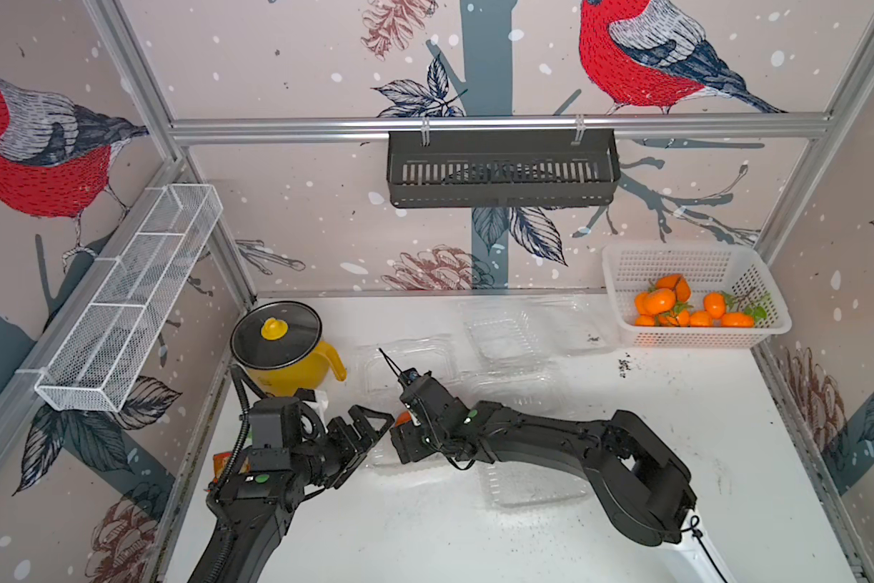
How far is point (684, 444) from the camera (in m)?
0.978
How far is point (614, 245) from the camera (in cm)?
117.5
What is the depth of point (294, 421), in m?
0.674
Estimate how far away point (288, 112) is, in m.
0.936
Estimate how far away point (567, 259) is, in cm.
122.1
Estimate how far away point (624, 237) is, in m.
1.173
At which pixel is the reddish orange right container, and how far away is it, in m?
(678, 283), 1.143 m
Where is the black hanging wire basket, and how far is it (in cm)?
(567, 167), 95.6 cm
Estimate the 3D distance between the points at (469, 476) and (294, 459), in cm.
35.4
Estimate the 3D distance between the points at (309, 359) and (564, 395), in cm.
49.8
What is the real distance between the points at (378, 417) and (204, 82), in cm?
65.7
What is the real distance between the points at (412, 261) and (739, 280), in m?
0.755
